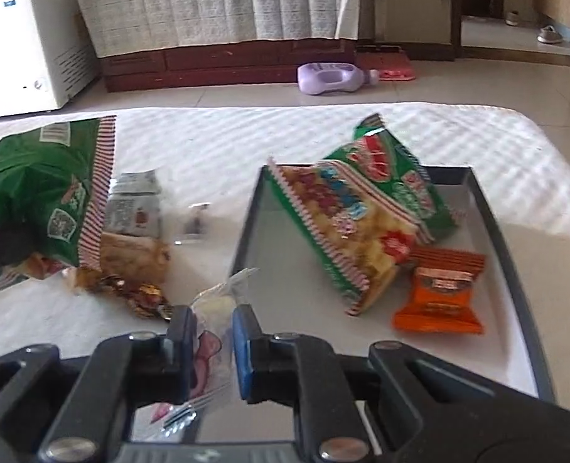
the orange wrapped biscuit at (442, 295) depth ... 27.0 centimeters
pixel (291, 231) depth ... 36.1 centimeters
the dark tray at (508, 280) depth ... 26.3 centimeters
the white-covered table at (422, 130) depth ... 49.7 centimeters
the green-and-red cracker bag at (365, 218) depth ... 28.4 centimeters
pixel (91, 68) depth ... 201.0 centimeters
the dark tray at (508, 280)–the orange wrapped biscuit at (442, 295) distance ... 4.3 centimeters
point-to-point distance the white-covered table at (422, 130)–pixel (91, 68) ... 197.0 centimeters
